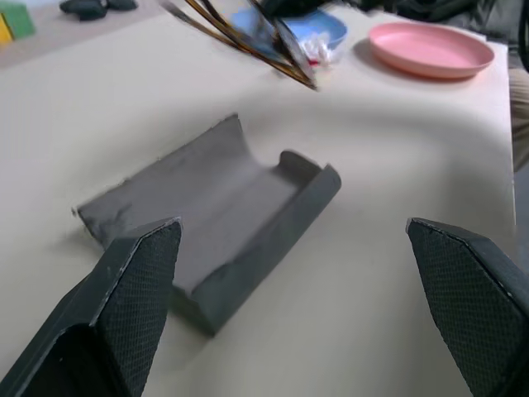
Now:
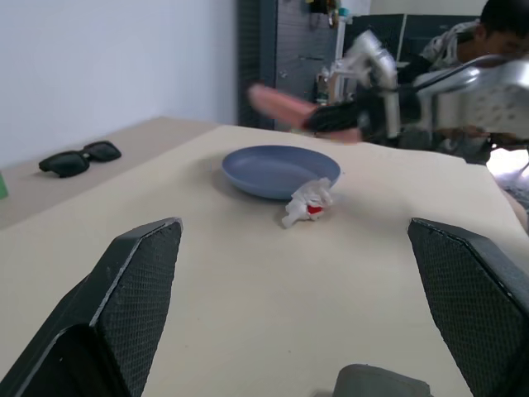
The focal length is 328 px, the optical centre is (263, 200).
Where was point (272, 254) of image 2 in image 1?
[264, 94]
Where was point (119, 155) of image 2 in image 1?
[135, 6]
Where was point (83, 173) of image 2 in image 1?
[100, 19]
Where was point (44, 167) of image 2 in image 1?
[64, 8]
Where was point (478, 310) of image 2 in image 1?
on the gripper
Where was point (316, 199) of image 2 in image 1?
[314, 53]
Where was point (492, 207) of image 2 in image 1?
[489, 81]
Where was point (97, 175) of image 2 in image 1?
[112, 23]
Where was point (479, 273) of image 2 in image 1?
on the gripper
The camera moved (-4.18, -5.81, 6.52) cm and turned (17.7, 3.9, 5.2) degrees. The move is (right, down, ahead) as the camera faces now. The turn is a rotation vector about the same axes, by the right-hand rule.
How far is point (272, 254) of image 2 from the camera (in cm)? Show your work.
Same point in image 1: (264, 94)
Lens distortion: small
Without the rotation = (264, 94) rotated by (-17.7, -3.9, -5.2) degrees = (237, 200)
Disparity in y = 200 − 254 = -54 px
Pixels from centre = 200 − 200 = 0 px
Depth = (focal length × move down − pixels from centre × move ahead) ÷ disparity = (328 × (-5.81) − 0 × 6.52) ÷ (-54) = (-1905.68 − 0) ÷ (-54) = -1905.68 ÷ (-54) = 35.3 cm
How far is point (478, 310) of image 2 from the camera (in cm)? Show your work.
Same point in image 1: it moves with the camera, so can't triangulate
Depth by eye ≈ 6.8 cm
